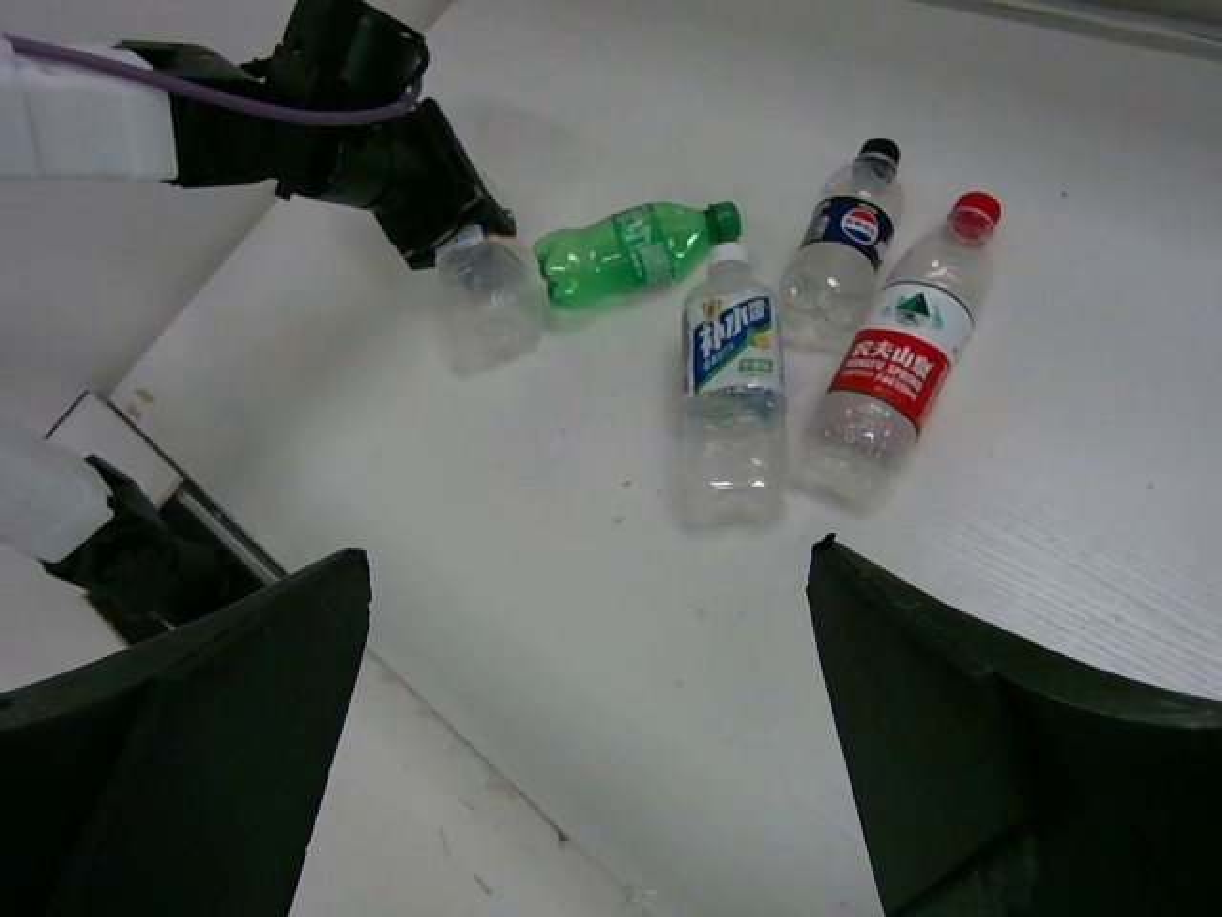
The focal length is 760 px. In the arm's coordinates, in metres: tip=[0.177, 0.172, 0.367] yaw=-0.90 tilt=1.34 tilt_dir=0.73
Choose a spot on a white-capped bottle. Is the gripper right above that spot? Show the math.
White-capped bottle: pixel (732, 344)
Where the gripper would land: (778, 744)
Offset right in the image ≈ 0.003 m
Offset up in the image ≈ 0.236 m
Image right, in the arm's axes = (cos(yaw), sin(yaw)) = (cos(-0.90), sin(-0.90)) = (0.622, -0.783)
Image up, in the arm's axes = (-sin(yaw), cos(yaw)) = (0.783, 0.622)
Move = offset right · image right + offset up · image up = 0.003 · (0.622, -0.783) + 0.236 · (0.783, 0.622) = (0.187, 0.144) m
Goal = tip + move = (0.177, 0.172) + (0.187, 0.144) = (0.364, 0.316) m
Length of the move = √(0.187² + 0.144²) = 0.236 m
Lined up (within 0.02 m)? 0.236 ≥ 0.02, so no
